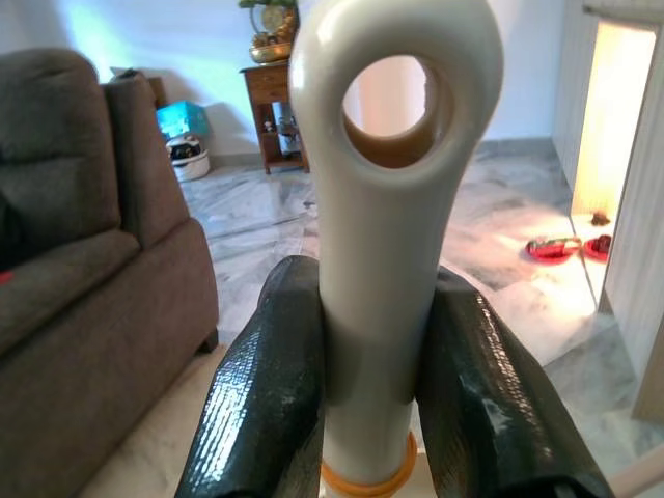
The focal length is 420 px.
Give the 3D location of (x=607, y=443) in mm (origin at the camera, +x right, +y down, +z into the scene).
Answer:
(568, 414, 887)

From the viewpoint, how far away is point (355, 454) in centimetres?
9.2

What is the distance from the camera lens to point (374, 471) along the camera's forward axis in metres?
0.10

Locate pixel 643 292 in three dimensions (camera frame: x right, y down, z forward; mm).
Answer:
(663, 98, 911)

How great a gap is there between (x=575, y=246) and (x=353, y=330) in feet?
5.42

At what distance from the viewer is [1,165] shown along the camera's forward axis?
2.835ft

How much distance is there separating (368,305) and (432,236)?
0.049 ft

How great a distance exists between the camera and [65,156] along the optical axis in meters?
0.85

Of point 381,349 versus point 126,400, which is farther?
point 126,400

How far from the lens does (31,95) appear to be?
822mm

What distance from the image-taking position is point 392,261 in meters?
0.06

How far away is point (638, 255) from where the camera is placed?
0.95m

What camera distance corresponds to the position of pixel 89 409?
0.87m

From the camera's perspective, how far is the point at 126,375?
93.5 centimetres

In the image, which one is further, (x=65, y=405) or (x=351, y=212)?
(x=65, y=405)

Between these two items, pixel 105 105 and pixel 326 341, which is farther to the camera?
pixel 105 105

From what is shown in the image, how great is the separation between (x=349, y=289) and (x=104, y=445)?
107.3 centimetres

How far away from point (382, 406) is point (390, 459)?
0.80 inches

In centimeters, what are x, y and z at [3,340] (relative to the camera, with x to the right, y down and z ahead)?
(-60.3, 17.1, 76.3)

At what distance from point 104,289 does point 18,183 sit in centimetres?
27.0

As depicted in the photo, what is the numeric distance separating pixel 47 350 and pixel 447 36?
95.7 cm
